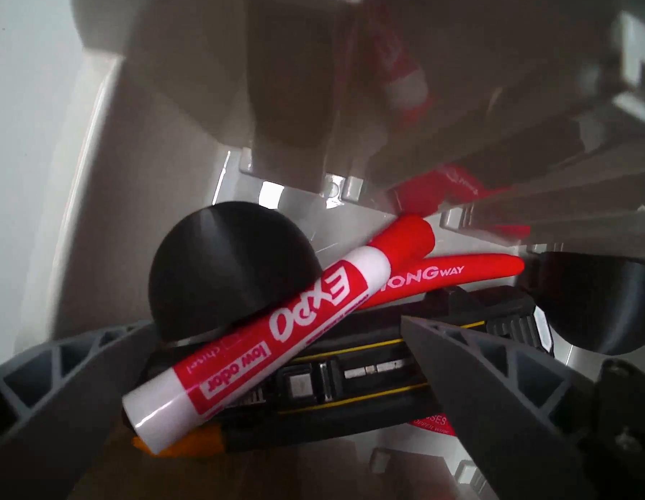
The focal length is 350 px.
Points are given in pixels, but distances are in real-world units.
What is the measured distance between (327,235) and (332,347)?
0.049m

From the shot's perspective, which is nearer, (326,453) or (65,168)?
(65,168)

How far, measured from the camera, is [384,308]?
0.132 m

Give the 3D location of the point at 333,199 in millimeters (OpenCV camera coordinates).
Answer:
(5, -21, 148)

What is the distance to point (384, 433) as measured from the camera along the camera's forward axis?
6.21 inches

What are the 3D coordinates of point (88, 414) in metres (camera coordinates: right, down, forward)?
(-0.052, 0.038, 0.070)

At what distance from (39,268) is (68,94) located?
10.2cm

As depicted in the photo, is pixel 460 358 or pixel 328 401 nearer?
pixel 460 358

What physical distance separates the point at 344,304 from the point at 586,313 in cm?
10.1

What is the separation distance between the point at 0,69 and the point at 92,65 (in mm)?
120

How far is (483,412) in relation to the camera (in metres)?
0.076

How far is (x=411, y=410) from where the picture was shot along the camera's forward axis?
0.119 m

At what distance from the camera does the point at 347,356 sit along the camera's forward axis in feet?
0.393

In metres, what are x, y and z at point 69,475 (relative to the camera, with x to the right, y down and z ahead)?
(-0.052, 0.049, 0.062)

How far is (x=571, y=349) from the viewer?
168 millimetres

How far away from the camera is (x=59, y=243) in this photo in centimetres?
7.3

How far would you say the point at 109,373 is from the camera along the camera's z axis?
3.14 inches

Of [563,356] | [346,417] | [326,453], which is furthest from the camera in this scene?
[563,356]

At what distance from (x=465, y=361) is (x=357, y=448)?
9.8 cm

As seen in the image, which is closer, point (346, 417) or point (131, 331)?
point (131, 331)

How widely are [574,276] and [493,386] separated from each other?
0.097 metres

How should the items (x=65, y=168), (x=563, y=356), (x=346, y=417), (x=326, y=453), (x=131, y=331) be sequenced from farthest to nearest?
(x=563, y=356), (x=326, y=453), (x=346, y=417), (x=131, y=331), (x=65, y=168)

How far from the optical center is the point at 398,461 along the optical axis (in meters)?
0.154
